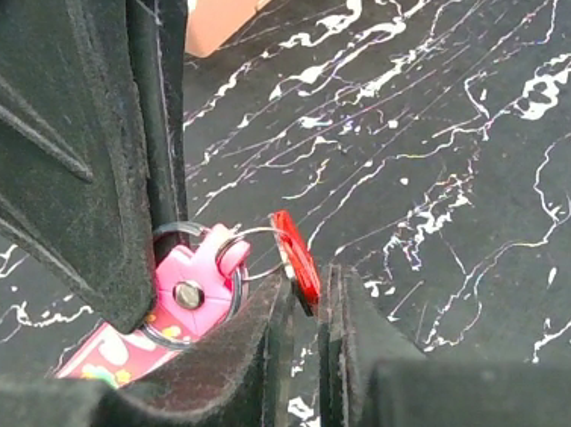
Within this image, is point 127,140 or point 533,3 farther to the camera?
point 533,3

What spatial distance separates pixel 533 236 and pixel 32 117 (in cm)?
26.7

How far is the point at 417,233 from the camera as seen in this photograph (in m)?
0.34

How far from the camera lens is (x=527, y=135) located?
35.9 cm

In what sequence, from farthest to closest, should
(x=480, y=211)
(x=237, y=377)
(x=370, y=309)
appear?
(x=480, y=211)
(x=370, y=309)
(x=237, y=377)

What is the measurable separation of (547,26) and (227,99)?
0.24 meters

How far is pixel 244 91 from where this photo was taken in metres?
0.43

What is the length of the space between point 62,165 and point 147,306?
0.119ft

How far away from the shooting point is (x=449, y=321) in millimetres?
300

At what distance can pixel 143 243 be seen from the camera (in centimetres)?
13.5

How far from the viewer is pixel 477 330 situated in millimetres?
294

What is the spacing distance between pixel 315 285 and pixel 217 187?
0.26m

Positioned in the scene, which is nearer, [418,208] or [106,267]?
[106,267]

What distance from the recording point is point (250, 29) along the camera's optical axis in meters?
0.48

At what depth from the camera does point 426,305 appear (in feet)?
1.01

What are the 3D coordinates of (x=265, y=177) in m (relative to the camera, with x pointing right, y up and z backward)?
(-0.012, 0.023, -0.383)

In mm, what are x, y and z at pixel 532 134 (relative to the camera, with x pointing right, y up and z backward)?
(154, 50, -359)

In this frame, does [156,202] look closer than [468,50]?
Yes

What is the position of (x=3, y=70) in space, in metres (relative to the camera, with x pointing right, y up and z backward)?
(-0.061, 0.031, -0.135)

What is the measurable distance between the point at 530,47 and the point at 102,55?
36.1 centimetres

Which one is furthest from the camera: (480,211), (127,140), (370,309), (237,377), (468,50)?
(468,50)

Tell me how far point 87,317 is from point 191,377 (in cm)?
29.0

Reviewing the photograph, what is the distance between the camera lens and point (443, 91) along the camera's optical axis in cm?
39.6
